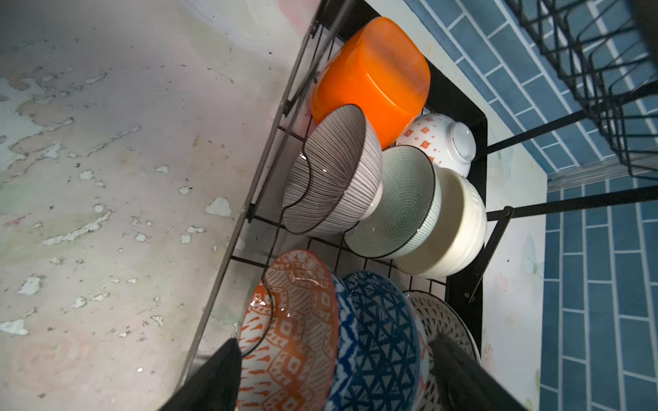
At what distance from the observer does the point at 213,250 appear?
21.2 cm

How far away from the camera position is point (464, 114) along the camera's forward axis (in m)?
0.356

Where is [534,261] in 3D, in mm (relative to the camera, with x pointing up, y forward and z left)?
(-92, 504, -434)

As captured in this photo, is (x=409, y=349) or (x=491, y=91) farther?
(x=491, y=91)

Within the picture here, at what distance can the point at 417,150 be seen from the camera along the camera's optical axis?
0.706 feet

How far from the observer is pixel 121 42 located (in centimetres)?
20.2

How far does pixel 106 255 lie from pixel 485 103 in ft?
2.143

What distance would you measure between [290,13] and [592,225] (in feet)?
2.468

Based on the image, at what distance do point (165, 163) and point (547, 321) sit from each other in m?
0.759

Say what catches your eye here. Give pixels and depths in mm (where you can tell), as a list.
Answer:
- plain orange bowl (374, 71): 200 mm
- dish rack (480, 160)
- orange-patterned bowl (288, 331): 186 mm

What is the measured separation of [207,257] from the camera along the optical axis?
0.209 meters

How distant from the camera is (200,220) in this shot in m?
0.210

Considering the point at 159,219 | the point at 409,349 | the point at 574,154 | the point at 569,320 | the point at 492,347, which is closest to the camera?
the point at 409,349

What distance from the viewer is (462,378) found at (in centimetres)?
7.2

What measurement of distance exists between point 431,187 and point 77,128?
28.3cm

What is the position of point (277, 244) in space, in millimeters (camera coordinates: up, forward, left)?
(-28, 240, 59)

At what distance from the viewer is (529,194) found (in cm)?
54.4

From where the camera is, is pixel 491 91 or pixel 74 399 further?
pixel 491 91
